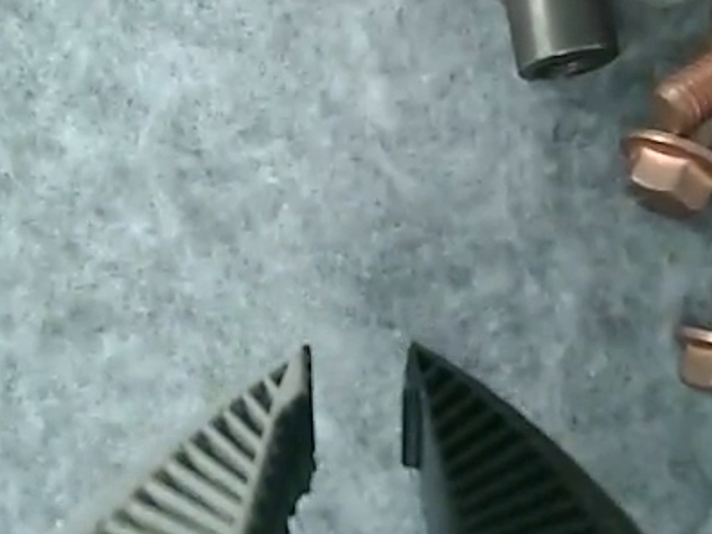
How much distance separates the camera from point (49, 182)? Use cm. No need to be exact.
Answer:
Depth: 16 centimeters.
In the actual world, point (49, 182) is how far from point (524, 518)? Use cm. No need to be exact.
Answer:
It's about 11 centimeters.
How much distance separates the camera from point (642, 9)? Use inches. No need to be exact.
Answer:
6 inches.
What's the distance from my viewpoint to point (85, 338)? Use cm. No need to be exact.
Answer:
I'd say 16 centimeters.
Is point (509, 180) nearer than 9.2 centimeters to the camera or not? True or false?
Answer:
False.
